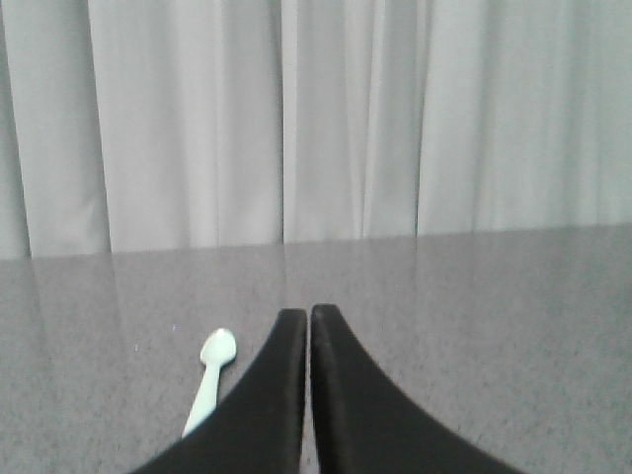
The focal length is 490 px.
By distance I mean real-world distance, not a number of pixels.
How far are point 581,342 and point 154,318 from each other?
1.442 ft

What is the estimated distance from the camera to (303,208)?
2.630 ft

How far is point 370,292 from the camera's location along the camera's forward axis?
0.60 meters

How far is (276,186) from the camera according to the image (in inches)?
31.26

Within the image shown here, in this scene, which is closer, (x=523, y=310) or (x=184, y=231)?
(x=523, y=310)

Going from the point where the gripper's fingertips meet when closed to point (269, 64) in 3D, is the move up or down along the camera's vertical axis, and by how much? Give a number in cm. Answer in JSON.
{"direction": "up", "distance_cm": 26.3}

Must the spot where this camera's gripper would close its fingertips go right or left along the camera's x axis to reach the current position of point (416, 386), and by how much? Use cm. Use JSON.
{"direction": "right", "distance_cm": 9.2}

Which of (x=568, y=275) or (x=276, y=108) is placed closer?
(x=568, y=275)

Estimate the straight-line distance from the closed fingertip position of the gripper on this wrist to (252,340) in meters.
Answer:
0.39

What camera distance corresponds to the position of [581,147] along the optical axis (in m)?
0.85

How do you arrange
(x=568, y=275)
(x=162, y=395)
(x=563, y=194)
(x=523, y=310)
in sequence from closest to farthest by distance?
(x=162, y=395) → (x=523, y=310) → (x=568, y=275) → (x=563, y=194)

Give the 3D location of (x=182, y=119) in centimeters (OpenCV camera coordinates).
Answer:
(-19.2, -15.1, 76.1)

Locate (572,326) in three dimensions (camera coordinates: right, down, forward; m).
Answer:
(0.274, 0.112, 0.509)

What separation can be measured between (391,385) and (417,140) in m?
0.77

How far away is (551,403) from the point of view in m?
0.39

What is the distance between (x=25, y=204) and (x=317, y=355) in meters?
0.79

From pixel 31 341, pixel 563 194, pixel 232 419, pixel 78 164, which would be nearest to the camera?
pixel 232 419

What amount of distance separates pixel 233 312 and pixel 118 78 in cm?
40.0

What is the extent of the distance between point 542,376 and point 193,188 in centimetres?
55.9

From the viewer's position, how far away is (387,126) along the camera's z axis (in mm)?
785

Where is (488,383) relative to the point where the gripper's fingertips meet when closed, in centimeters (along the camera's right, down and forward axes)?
(15.3, 11.0, 29.6)

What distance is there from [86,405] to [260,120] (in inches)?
19.14

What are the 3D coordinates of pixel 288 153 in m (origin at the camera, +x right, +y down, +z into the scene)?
(-0.027, -0.100, 0.772)

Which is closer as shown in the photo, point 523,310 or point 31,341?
point 31,341

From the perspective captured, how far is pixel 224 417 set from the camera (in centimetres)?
7.3

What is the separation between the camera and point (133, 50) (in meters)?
0.72

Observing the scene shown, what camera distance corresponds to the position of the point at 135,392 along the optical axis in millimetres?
415
